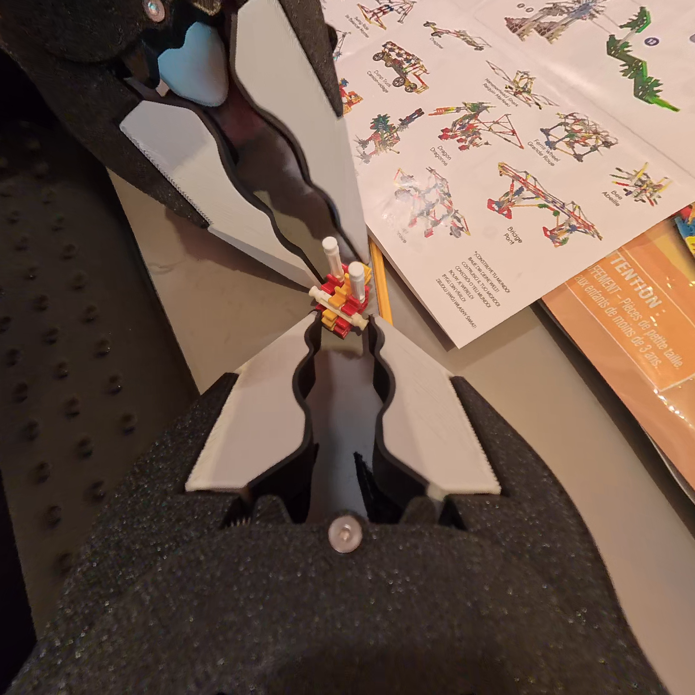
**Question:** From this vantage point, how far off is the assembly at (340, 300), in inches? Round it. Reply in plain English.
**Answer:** The assembly at (340, 300) lies at roughly 5 in from the camera.

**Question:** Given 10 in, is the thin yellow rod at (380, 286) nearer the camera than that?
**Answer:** Yep

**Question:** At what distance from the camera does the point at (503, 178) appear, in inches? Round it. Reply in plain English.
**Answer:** The camera depth at the point at (503, 178) is 6 in.

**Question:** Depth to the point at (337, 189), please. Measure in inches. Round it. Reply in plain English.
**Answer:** From the lens, the point at (337, 189) is about 5 in away.

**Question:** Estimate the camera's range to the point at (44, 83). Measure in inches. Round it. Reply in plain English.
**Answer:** The point at (44, 83) appears at a camera distance of 4 in.

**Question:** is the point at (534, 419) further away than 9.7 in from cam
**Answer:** Nope

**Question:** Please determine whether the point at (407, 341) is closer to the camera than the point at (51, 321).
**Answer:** Yep

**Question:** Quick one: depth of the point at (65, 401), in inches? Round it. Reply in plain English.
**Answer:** Measured from the camera, the point at (65, 401) is 6 in away.

